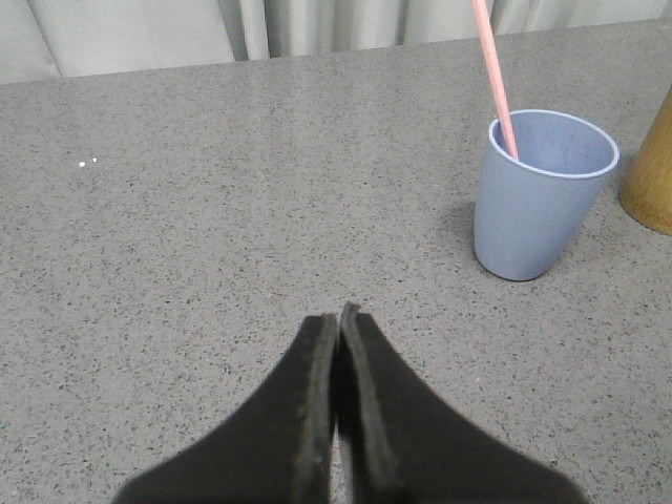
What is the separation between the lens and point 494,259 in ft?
1.212

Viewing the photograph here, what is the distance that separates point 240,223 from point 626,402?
293mm

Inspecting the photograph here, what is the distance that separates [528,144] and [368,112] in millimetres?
223

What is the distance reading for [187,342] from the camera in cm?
33.0

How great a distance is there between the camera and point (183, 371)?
0.316 m

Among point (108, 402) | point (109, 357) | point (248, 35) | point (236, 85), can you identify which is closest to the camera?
point (108, 402)

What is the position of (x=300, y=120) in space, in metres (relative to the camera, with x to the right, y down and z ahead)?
(-0.038, -0.113, 0.538)

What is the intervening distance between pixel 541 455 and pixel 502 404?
0.108 feet

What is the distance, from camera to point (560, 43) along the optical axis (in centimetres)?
70.6

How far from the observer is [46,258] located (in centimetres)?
38.0

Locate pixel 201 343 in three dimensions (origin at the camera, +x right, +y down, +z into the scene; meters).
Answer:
(-0.087, 0.074, 0.330)

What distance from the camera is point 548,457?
28.3cm

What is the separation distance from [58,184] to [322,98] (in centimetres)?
27.9

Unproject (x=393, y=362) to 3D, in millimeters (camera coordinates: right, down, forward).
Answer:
(10, 24, 93)

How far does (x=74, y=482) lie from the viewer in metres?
0.266

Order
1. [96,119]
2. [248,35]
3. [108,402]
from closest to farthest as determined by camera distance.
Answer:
1. [108,402]
2. [96,119]
3. [248,35]

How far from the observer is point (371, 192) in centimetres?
45.2

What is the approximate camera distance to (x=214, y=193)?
44.3 centimetres

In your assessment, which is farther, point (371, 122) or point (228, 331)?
point (371, 122)

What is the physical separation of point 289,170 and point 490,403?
26.4cm

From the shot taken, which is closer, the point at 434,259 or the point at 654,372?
the point at 654,372

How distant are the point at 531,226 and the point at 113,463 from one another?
27.7 centimetres
